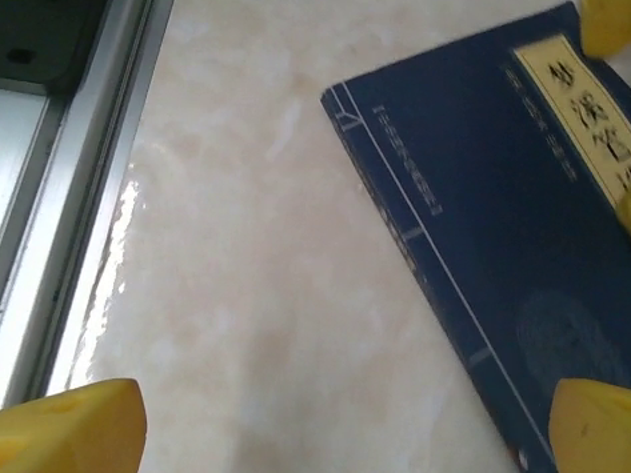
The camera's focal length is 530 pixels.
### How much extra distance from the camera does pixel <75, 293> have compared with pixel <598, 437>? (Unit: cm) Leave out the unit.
10.7

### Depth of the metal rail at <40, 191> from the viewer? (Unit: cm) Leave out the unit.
19.5

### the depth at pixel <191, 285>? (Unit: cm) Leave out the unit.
19.0

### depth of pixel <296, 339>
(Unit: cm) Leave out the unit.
18.7

